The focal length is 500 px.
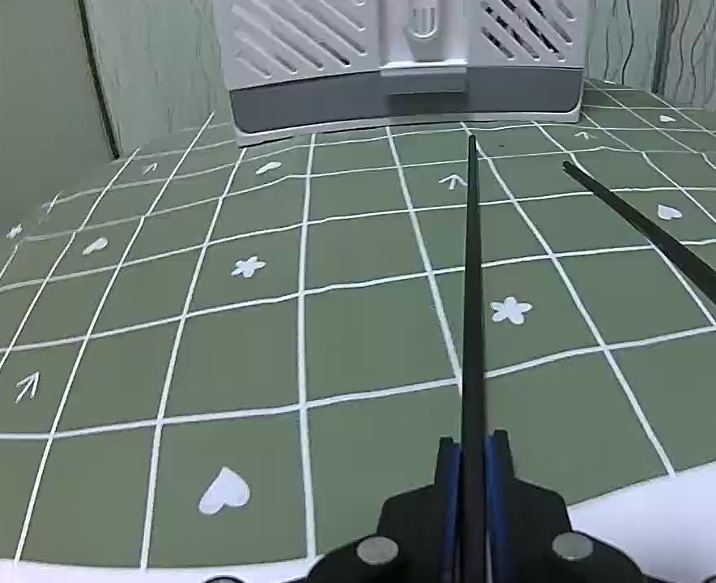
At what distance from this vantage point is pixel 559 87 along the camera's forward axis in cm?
29.1

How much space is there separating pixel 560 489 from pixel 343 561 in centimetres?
6.5

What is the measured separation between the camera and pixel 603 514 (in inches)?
4.01

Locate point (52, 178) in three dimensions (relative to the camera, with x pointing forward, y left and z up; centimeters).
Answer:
(69.0, 50.9, 18.8)

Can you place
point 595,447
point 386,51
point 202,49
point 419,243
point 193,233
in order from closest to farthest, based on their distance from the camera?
point 595,447 < point 419,243 < point 193,233 < point 386,51 < point 202,49

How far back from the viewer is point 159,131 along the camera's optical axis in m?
0.788

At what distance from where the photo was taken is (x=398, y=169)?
0.852ft

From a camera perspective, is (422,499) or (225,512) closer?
(422,499)

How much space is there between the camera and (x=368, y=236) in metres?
0.210

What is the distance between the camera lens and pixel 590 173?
0.781 ft

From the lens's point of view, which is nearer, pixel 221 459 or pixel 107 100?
pixel 221 459

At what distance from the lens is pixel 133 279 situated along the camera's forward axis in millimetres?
215

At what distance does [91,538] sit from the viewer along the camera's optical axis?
0.385 ft

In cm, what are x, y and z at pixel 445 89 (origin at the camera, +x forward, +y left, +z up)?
(29.1, -5.0, 12.7)

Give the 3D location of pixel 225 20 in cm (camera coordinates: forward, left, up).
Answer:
(27.3, 9.1, 16.8)

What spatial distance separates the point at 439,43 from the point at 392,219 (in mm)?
145

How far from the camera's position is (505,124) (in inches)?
11.92

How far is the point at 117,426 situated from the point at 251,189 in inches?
6.04

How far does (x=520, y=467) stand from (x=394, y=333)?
0.204 ft

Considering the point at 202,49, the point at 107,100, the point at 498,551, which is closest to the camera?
the point at 498,551

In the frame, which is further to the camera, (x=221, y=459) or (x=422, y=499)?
(x=221, y=459)

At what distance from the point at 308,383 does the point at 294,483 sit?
34 millimetres
